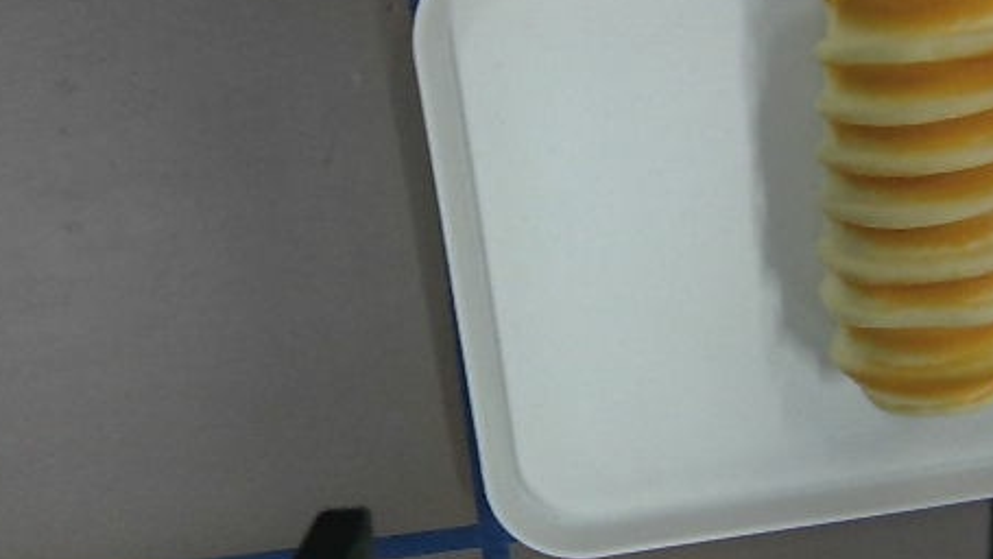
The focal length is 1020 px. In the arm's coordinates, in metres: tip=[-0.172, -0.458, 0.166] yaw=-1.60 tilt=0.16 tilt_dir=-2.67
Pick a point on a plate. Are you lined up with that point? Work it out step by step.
Plate: at (618, 70)
Where the gripper would land: (594, 201)
Error right in the picture ≈ 0.009 m
Error up in the picture ≈ 0.043 m
Picture right, in the arm's axes = (cos(yaw), sin(yaw)) = (cos(-1.60), sin(-1.60)) = (-0.029, -1.000)
Picture up, in the arm's axes = (-sin(yaw), cos(yaw)) = (1.000, -0.029)
Move = error right × picture right + error up × picture up = 0.009 × (-0.029, -1.000) + 0.043 × (1.000, -0.029) = (0.043, -0.010) m
Goal = tip + move = (-0.172, -0.458) + (0.043, -0.010) = (-0.129, -0.468) m
Distance to move = √(0.043² + (-0.010)²) = 0.044 m
Lined up (within 0.02 m)? 0.044 ≥ 0.02, so no
